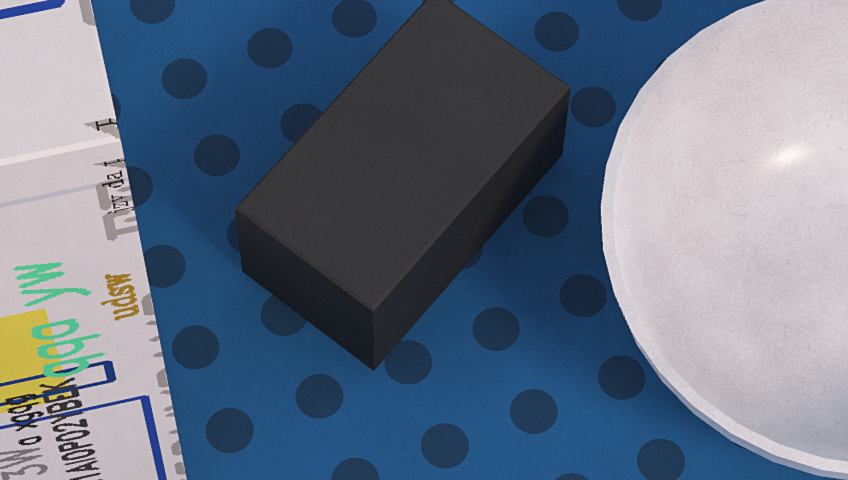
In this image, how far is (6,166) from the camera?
465mm

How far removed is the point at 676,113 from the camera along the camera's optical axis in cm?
75.0

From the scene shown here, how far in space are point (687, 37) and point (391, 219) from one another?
0.12m

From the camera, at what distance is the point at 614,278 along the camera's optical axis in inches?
28.08

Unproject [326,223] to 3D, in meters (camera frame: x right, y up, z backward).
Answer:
(-0.024, 0.004, -0.727)

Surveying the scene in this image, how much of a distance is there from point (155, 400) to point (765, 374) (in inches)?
8.98

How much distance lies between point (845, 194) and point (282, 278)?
152 mm

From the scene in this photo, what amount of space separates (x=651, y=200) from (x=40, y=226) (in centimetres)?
28.8

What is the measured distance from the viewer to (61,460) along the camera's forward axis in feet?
1.93

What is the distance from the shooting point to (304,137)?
2.415 feet

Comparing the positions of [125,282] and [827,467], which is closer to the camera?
[125,282]

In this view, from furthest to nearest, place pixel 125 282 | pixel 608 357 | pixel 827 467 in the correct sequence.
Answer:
pixel 608 357
pixel 827 467
pixel 125 282

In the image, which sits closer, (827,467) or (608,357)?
(827,467)

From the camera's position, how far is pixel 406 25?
2.458 feet

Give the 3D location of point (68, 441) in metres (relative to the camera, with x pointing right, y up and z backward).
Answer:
(-0.071, -0.040, -0.581)

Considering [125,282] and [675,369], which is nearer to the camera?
[125,282]

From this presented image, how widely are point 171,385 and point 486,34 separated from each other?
0.399 ft

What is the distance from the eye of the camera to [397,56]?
2.446ft

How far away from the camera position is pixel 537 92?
2.434 feet

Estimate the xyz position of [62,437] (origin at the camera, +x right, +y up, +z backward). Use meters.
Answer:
(-0.072, -0.039, -0.578)

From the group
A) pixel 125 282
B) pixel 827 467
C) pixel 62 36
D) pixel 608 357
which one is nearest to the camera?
pixel 62 36

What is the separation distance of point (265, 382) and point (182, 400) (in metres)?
0.02

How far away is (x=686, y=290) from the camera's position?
755 mm
